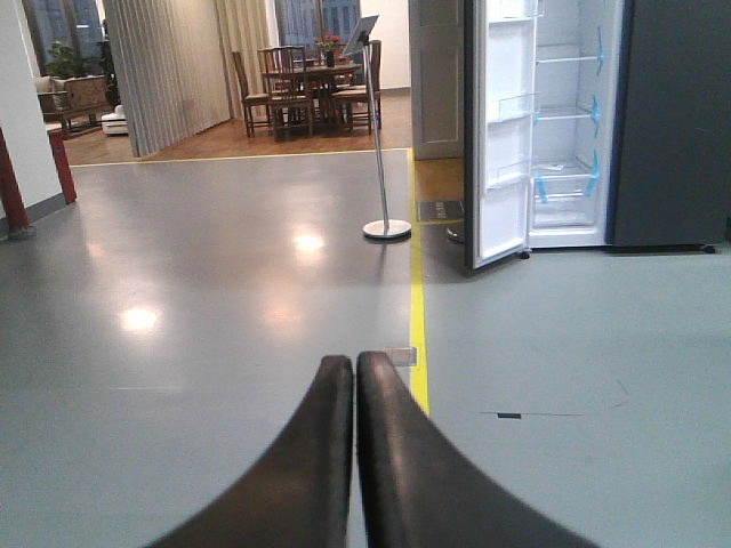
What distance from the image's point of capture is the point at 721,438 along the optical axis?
1.408m

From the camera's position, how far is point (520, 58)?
2.280 meters

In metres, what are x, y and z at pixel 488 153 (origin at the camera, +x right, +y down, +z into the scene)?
(0.550, -0.388, 2.274)

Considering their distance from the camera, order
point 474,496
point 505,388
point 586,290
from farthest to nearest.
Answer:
1. point 586,290
2. point 505,388
3. point 474,496

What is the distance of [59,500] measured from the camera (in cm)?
139.3

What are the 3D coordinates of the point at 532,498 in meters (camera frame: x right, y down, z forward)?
(0.406, 0.555, 1.277)

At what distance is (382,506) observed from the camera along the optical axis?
6.9 centimetres

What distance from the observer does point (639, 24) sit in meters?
2.235

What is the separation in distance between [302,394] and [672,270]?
1649 mm

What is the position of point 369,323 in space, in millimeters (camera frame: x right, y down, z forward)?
(70, 277, 2135)

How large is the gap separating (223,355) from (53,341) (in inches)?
28.71

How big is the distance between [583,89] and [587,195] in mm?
544

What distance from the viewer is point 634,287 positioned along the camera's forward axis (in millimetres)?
2241

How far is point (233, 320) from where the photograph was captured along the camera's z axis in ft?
7.415

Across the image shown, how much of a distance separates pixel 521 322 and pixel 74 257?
241.1cm

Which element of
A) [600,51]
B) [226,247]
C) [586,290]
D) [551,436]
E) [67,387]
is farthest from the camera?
[226,247]

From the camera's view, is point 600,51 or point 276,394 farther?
point 600,51

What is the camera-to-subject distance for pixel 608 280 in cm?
231.8

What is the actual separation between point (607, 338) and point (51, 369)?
1.904 meters

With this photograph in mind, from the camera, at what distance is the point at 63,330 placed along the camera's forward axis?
2288 millimetres

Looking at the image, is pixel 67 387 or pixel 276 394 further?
pixel 67 387

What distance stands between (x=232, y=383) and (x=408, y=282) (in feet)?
3.075

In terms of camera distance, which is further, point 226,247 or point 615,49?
point 226,247
